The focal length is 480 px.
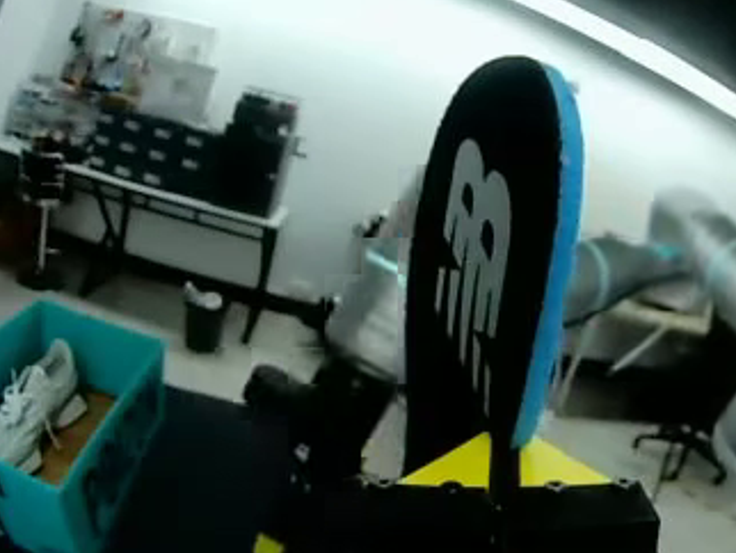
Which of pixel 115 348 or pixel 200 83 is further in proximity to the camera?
pixel 200 83

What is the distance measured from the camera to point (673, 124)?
9.949 ft

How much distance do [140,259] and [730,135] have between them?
15.539ft

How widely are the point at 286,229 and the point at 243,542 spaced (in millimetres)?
2620

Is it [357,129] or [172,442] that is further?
[357,129]

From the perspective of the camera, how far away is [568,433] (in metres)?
2.608

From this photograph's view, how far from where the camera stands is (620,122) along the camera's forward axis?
118.67 inches

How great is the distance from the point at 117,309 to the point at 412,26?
2538 mm

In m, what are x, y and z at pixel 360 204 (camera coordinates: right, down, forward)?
(-0.058, -0.456, 3.089)

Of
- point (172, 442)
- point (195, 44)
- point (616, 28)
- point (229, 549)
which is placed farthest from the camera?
point (195, 44)

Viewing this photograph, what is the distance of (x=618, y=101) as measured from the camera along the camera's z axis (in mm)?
2979

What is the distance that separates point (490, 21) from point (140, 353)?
295.5 centimetres

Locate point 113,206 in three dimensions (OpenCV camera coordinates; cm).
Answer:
(-185.1, -44.3, 307.3)

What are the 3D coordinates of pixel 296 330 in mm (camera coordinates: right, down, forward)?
(-490, 353, 3201)

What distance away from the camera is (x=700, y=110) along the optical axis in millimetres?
3004

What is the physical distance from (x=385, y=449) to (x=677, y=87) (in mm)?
3316

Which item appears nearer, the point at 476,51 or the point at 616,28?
the point at 616,28

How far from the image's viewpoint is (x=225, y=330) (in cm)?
290.1

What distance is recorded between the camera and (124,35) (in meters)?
2.730

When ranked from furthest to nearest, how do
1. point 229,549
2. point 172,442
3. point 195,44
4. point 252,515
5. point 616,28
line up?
point 195,44, point 616,28, point 172,442, point 252,515, point 229,549

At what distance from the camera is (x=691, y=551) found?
62.96 inches

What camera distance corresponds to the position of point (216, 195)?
267.2 cm

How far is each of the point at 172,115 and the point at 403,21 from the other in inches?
60.77
